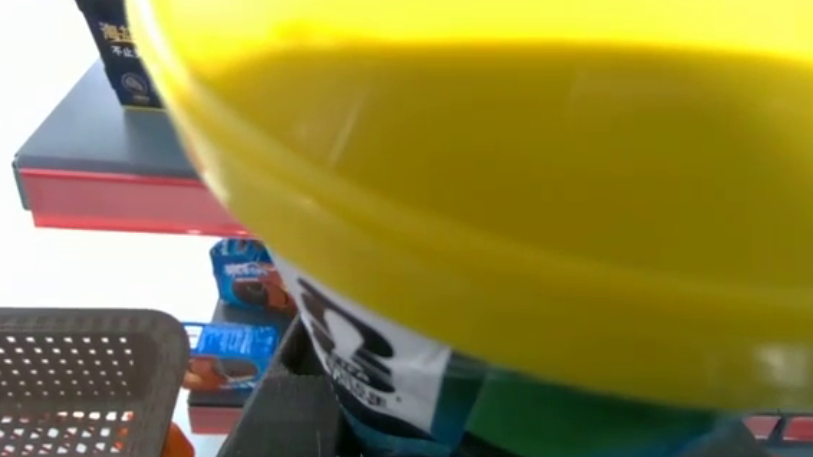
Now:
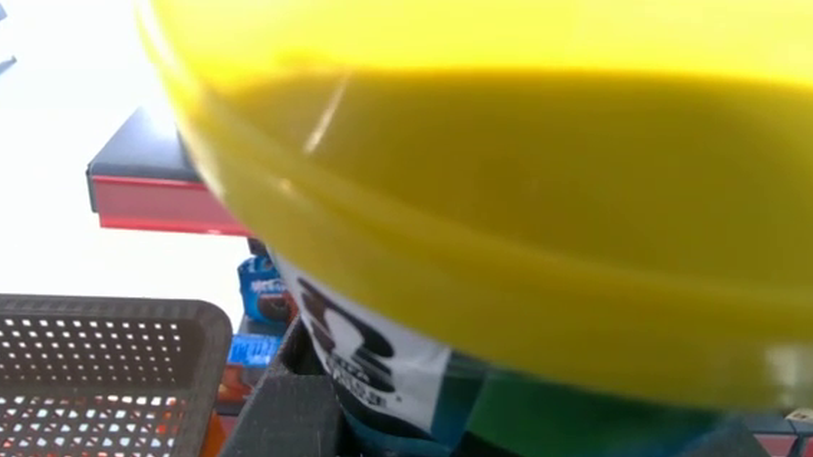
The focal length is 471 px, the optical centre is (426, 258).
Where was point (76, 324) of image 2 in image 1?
[11, 339]
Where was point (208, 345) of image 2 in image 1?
[163, 360]
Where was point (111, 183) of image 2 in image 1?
[44, 177]
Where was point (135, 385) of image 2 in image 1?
[86, 400]
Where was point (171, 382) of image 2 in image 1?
[126, 396]
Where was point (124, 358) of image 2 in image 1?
[71, 373]
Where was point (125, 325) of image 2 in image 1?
[68, 340]
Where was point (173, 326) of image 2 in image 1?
[122, 340]
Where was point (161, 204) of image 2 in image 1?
[104, 202]
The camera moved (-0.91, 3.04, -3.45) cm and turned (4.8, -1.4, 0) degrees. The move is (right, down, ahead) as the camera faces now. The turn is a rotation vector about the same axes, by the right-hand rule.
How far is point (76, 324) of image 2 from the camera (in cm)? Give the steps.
Same point in image 1: (11, 339)
Lens distortion: small
Corrected for the turn = (11, 339) rotated by (-4.8, 1.4, 0) degrees = (24, 378)
Disparity in y = 378 - 324 = 54 px
Pixels from centre = 378 - 258 = 120 px
Depth = (focal length * move down - pixels from centre * move ahead) / disparity = (471 * 3.04 - 120 * (-3.45)) / 54 = (1431.84 - (-414)) / 54 = 1845.84 / 54 = 34.2 cm
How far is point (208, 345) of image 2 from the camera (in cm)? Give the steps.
Same point in image 1: (163, 360)
Lens distortion: small
Corrected for the turn = (163, 360) rotated by (-4.8, 1.4, 0) degrees = (172, 401)
Disparity in y = 401 - 345 = 56 px
Pixels from centre = 401 - 258 = 143 px
Depth = (focal length * move down - pixels from centre * move ahead) / disparity = (471 * 3.04 - 143 * (-3.45)) / 56 = (1431.84 - (-493.35)) / 56 = 1925.19 / 56 = 34.4 cm
